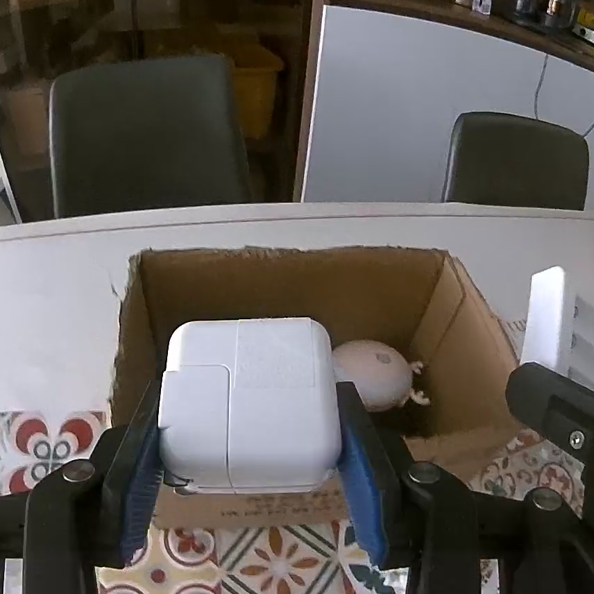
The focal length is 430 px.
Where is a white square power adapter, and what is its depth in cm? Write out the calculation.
Position in the image: (249, 403)
Edges: (158, 410), (336, 403)
Size in the image = sqrt((336 - 158)**2 + (410 - 403)**2) = 178 px
Real size ~ 4.2 cm
Distance from the camera = focal length * real size / size in the image = 430 * 4.2 / 178 = 10.1 cm
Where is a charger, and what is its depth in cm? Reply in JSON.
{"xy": [575, 337], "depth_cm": 11.8}
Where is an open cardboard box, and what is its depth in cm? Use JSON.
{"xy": [464, 313], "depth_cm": 27.7}
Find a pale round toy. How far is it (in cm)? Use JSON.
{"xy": [377, 372], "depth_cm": 31.0}
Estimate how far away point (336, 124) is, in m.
0.965
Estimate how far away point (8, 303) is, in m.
0.437
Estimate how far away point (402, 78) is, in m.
0.886
